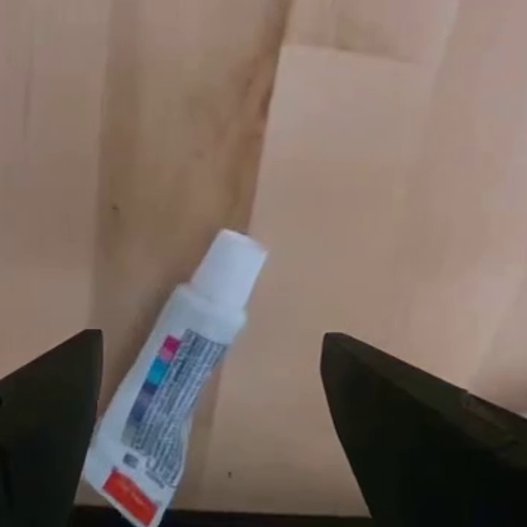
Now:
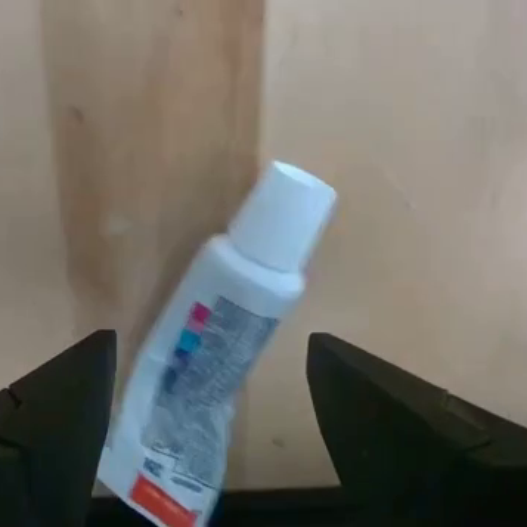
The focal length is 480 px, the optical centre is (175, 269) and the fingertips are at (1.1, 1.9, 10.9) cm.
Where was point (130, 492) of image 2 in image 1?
[104, 484]
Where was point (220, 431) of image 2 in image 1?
[184, 441]
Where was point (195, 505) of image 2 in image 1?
[159, 498]
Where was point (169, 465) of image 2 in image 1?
[143, 460]
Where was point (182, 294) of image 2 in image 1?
[157, 331]
